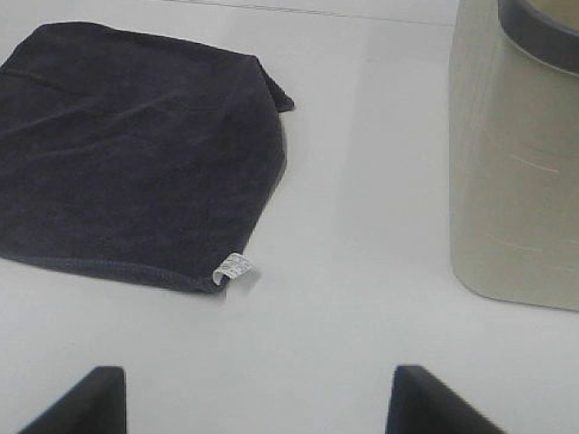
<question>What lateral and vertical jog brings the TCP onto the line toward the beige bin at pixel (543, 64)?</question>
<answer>right: 134 millimeters; up: 55 millimeters</answer>
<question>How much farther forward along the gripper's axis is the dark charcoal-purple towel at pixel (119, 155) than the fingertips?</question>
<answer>approximately 420 millimeters</answer>
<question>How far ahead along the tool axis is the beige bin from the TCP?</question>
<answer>approximately 182 millimeters</answer>
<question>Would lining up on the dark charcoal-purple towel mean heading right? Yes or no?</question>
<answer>no</answer>
